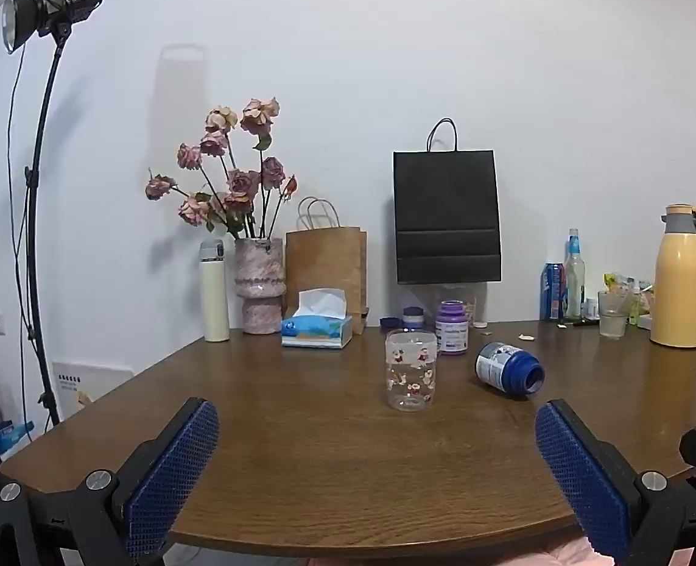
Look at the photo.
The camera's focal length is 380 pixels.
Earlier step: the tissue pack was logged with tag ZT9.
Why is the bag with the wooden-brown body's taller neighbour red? It isn't red; the taller paper bag is black.
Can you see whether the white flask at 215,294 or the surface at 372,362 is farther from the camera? The white flask at 215,294.
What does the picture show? Two gripper ends face a brown table holding a flower vase, paper bags, tissues, a clear cup, bottles and a yellow jug.
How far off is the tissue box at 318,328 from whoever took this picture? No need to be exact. 30 inches.
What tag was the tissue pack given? ZT9
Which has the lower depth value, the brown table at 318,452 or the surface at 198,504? The surface at 198,504.
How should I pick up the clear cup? Grip it gently around its sides and keep it upright.
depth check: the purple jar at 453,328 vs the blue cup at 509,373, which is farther The purple jar.
